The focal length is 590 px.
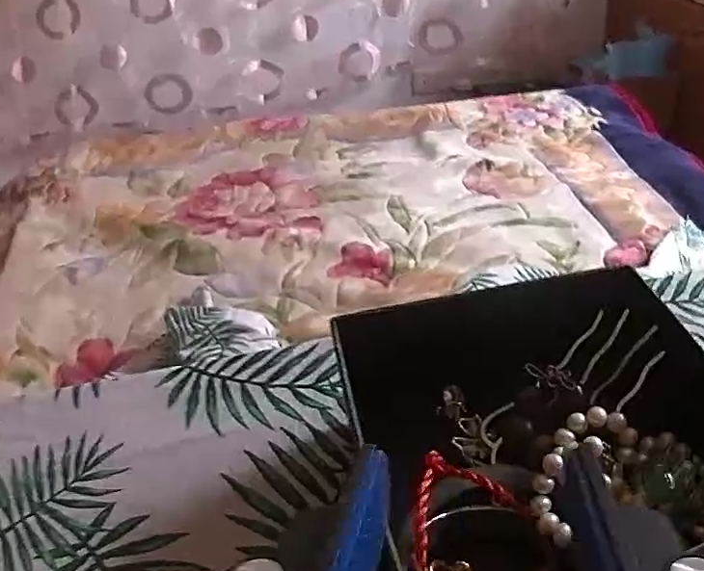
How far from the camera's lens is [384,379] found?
232 mm

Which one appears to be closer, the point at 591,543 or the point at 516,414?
the point at 591,543

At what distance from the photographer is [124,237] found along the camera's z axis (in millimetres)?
964

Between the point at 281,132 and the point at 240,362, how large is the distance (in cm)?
105.4

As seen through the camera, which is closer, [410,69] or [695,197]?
[695,197]

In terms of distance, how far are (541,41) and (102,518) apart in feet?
6.919

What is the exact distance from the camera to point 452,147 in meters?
1.151

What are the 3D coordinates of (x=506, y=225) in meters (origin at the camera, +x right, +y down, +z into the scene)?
(0.237, -0.094, 0.891)

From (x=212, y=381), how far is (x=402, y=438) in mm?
101

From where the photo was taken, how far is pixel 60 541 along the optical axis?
215 millimetres

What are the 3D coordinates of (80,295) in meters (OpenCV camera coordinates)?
(-0.408, 0.010, 0.820)

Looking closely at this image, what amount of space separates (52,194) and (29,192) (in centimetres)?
6.8

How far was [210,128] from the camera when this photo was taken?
4.288ft

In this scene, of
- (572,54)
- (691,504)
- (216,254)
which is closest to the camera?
(691,504)

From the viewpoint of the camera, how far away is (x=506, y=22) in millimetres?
1878

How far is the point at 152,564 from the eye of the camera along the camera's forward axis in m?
0.205

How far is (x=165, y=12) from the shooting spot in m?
1.703

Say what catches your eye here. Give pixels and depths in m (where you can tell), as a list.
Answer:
- floral quilt (305, 206): 1.003 m
- pearl necklace (580, 437)
- red cord (424, 506)
